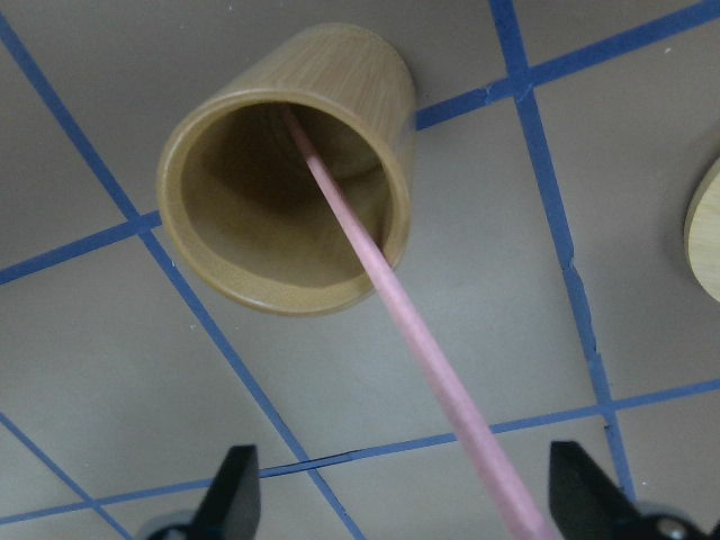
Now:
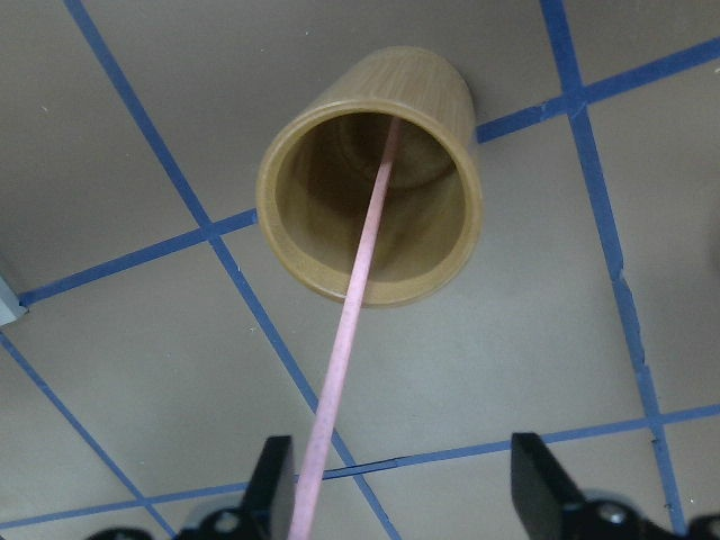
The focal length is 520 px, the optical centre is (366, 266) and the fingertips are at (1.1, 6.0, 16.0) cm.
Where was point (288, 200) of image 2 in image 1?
[199, 200]
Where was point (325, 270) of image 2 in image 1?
[245, 276]
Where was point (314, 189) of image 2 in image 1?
[236, 185]
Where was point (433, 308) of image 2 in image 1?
[382, 301]
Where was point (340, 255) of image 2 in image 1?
[265, 257]
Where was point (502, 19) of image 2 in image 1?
out of view
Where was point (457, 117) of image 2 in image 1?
[383, 105]
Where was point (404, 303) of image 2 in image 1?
[332, 310]
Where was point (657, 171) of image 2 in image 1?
[607, 156]
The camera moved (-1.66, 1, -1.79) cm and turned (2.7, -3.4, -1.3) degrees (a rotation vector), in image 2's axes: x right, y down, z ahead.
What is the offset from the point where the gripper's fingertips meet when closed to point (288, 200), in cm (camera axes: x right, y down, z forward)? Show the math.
Match in image 1: (199, 200)
Lens distortion: small
With the camera's turn undone = (199, 200) rotated by (-2.7, 3.4, 1.3) degrees = (234, 222)
Shift in x = 234 − 288 = -54 px
Pixels from centre = 234 − 366 = -132 px
Depth = (focal length × move right − pixels from centre × move ahead) ÷ shift = (520 × (-1.66) − (-132) × (-1.79)) ÷ (-54) = (-863.2 − 236.28) ÷ (-54) = -1099.48 ÷ (-54) = 20.4 cm
Right of the camera = (x − centre x) × depth ÷ focal length = (288 − 366) × 20.4 ÷ 520 = -3.1 cm
Down from the camera = (y − centre y) × depth ÷ focal length = (200 − 266) × 20.4 ÷ 520 = -2.6 cm
From the fingertips = (right, down, depth) − fingertips = (-3.1, -2.6, 20.4) − (1.1, 6.0, 16.0) = (-4.2, -8.6, 4.4) cm
Would the fingertips close on that exact spot? no
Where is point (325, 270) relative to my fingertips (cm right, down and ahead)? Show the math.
Match in image 1: (245, 276)
Lens distortion: small
With the camera's turn undone = (245, 276) rotated by (-2.7, 3.4, 1.3) degrees = (276, 298)
Shift in x = 276 − 325 = -49 px
Pixels from centre = 276 − 366 = -90 px
Depth = (focal length × move right − pixels from centre × move ahead) ÷ shift = (520 × (-1.66) − (-90) × (-1.79)) ÷ (-49) = (-863.2 − 161.1) ÷ (-49) = -1024.3 ÷ (-49) = 20.9 cm
Right of the camera = (x − centre x) × depth ÷ focal length = (325 − 366) × 20.9 ÷ 520 = -1.6 cm
Down from the camera = (y − centre y) × depth ÷ focal length = (270 − 266) × 20.9 ÷ 520 = 0.2 cm
From the fingertips = (right, down, depth) − fingertips = (-1.6, 0.2, 20.9) − (1.1, 6.0, 16.0) = (-2.7, -5.8, 4.9) cm
Would the fingertips close on that exact spot? no
